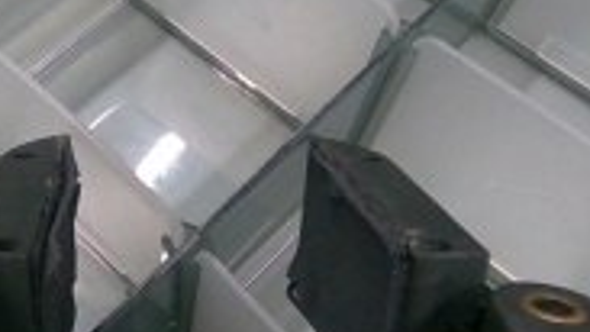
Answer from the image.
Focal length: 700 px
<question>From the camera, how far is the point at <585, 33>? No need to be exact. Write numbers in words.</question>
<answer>Sixteen centimetres.</answer>
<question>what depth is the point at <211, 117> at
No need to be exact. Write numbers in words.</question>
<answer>Fifteen centimetres.</answer>
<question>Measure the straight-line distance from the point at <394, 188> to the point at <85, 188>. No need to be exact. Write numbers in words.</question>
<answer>Five centimetres.</answer>
